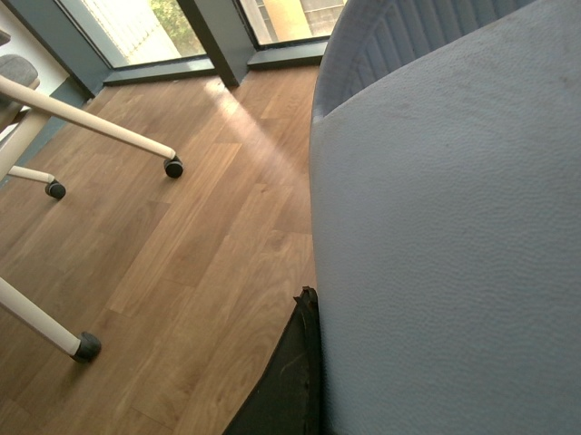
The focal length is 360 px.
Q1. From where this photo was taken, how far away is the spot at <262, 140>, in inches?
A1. 41.2 in.

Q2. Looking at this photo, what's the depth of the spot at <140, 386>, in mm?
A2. 721 mm.

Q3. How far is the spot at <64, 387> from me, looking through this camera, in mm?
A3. 794 mm.

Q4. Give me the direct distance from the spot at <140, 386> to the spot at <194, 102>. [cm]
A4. 97.8 cm.

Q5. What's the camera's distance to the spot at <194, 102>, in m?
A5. 1.324 m.

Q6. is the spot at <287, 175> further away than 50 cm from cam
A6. Yes.

